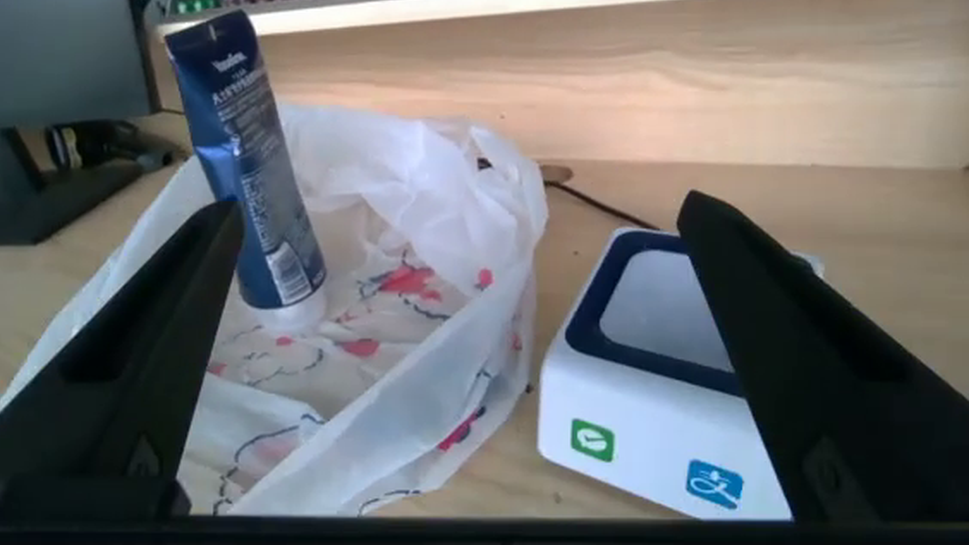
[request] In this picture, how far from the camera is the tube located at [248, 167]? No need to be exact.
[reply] about 0.31 m
